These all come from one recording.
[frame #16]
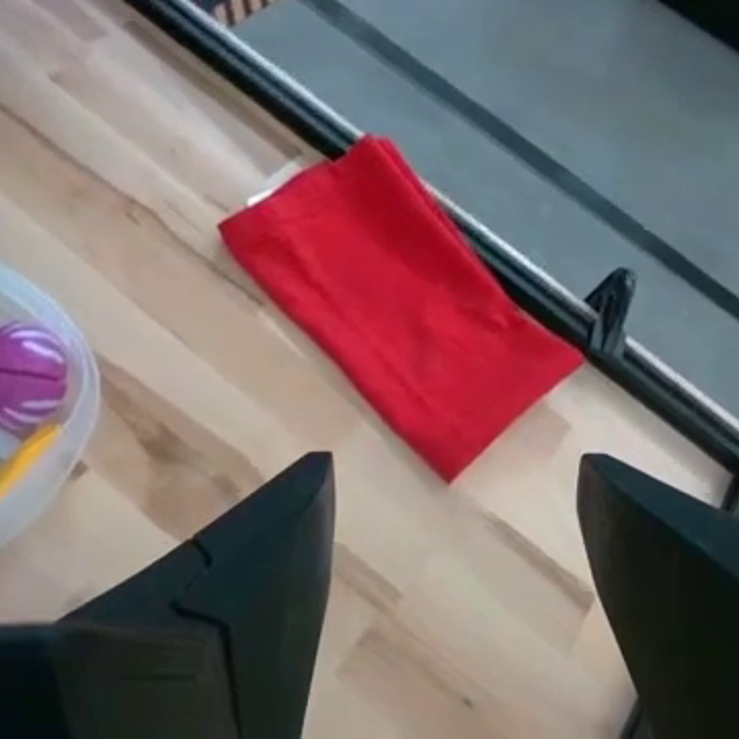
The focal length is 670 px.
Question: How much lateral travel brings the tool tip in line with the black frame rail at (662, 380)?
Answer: 16.2cm right

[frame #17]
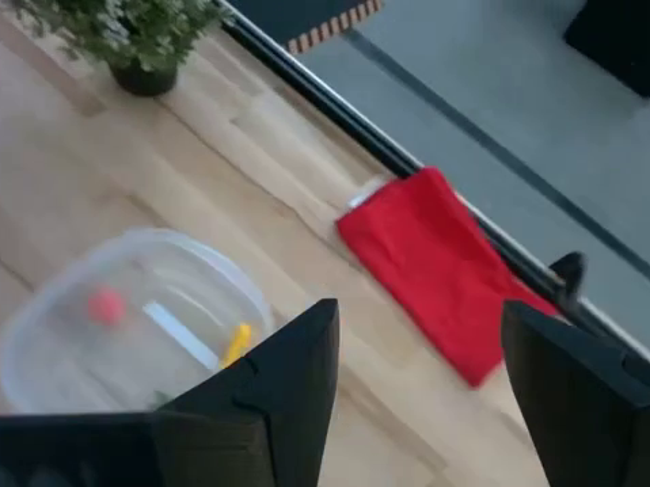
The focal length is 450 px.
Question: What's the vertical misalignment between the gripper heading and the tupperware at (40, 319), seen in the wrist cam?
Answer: 13.0cm down

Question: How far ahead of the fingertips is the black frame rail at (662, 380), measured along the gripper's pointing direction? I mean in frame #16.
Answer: 33.6cm

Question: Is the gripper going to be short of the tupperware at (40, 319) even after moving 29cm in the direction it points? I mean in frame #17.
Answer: No

